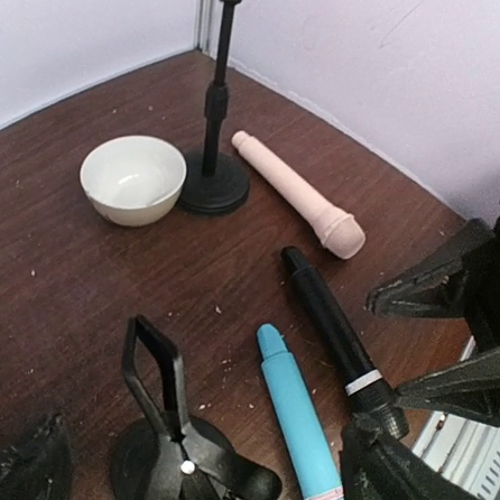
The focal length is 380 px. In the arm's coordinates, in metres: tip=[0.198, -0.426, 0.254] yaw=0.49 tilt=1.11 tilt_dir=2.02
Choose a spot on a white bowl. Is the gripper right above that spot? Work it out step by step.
White bowl: pixel (131, 174)
Spot straight below the gripper: (202, 445)
Gap right in the picture ≈ -0.074 m
Gap up in the picture ≈ 0.331 m
Picture right, in the arm's axes = (cos(yaw), sin(yaw)) = (cos(0.49), sin(0.49)) = (0.882, 0.471)
Picture up, in the arm's axes = (-sin(yaw), cos(yaw)) = (-0.471, 0.882)
Move = gap right × picture right + gap up × picture up = -0.074 × (0.882, 0.471) + 0.331 × (-0.471, 0.882) = (-0.221, 0.257) m
New position = tip + move = (0.198, -0.426) + (-0.221, 0.257) = (-0.023, -0.169) m
Length of the move = √((-0.221)² + 0.257²) = 0.339 m
Lined up (within 0.02 m)? 0.339 ≥ 0.02, so no
